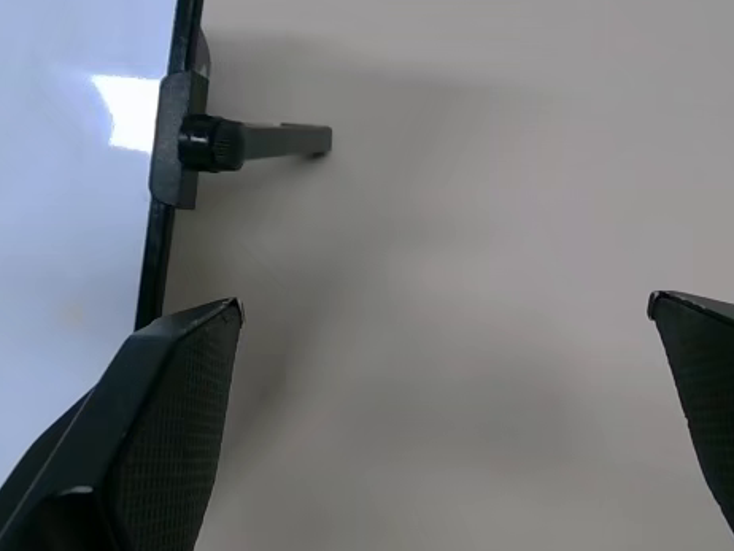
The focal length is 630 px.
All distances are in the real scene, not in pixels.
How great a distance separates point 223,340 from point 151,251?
0.266 ft

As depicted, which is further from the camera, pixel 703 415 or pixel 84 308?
pixel 84 308

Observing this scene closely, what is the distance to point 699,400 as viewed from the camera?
0.09 meters

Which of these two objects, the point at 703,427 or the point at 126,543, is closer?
the point at 126,543

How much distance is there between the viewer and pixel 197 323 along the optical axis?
82mm

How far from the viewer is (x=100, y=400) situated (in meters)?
0.07

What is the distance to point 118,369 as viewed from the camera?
72mm

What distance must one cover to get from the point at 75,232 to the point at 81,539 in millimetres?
123

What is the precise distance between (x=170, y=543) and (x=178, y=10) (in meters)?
0.13

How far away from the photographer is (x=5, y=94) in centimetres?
16.7

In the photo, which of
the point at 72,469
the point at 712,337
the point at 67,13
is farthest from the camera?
the point at 67,13

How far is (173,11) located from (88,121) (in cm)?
3.6

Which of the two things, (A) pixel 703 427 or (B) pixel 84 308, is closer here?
(A) pixel 703 427

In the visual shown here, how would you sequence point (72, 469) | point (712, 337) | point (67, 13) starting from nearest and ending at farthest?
1. point (72, 469)
2. point (712, 337)
3. point (67, 13)

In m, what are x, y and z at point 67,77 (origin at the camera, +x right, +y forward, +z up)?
(-0.078, 0.163, 0.052)

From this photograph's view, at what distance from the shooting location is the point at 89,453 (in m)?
0.06

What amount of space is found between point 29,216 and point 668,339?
0.16m

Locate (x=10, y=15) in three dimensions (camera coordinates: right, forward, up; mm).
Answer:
(-94, 164, 69)

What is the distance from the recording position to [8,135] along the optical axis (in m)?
0.17

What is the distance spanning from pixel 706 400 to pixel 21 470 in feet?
0.28

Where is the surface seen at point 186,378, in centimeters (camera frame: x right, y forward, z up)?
(-2.2, 7.7, -1.3)

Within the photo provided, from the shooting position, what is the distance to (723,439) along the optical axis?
0.08 metres

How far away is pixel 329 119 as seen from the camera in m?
0.24
